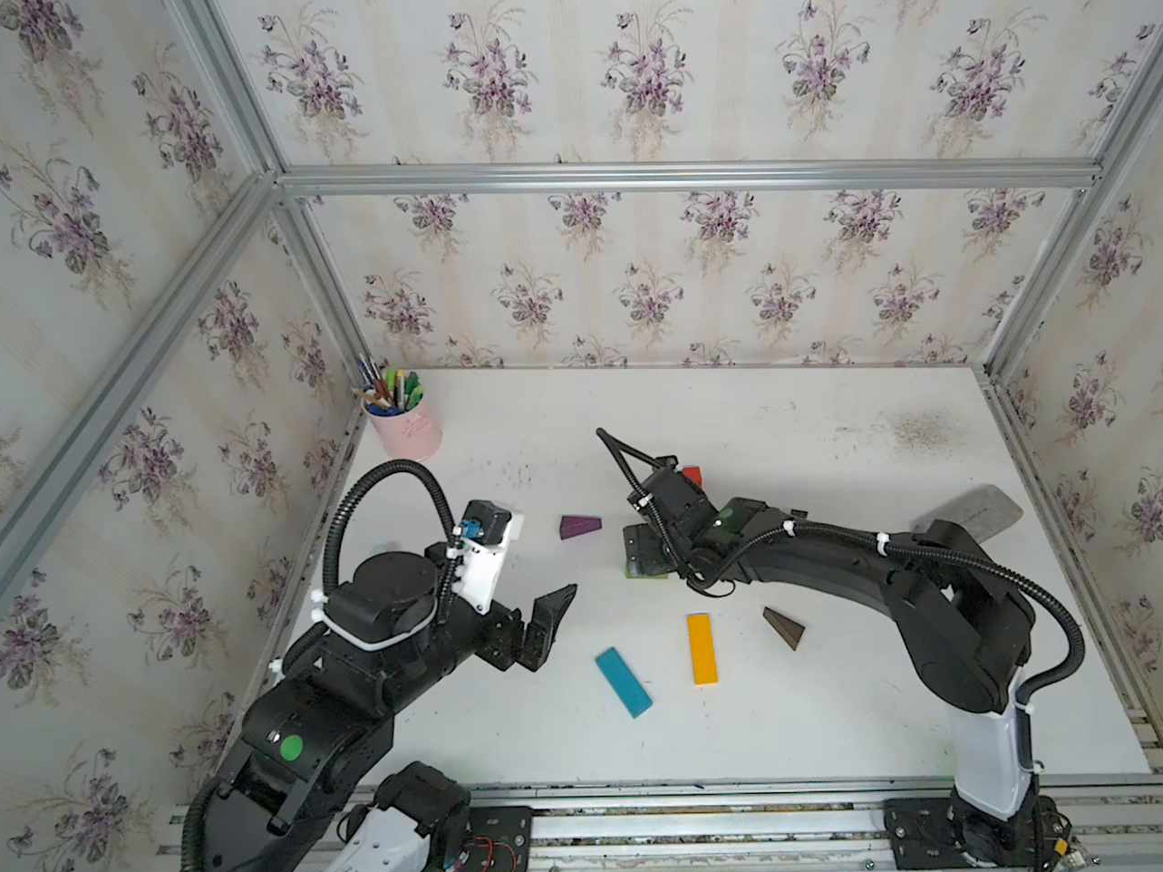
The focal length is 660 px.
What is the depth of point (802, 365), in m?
1.259
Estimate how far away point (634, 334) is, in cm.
121.6
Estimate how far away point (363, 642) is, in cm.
44.7
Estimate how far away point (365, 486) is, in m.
0.453
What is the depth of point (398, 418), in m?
1.007
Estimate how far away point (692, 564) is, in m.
0.692
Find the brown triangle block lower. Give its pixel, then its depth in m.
(791, 632), 0.882 m
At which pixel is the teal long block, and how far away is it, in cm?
(610, 661), 87.1 cm
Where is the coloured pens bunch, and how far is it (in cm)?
(384, 392), 104.1 cm
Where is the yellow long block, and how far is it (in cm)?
(698, 625), 90.7 cm
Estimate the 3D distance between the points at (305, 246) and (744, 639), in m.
0.878
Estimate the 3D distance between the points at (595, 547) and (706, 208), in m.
0.553
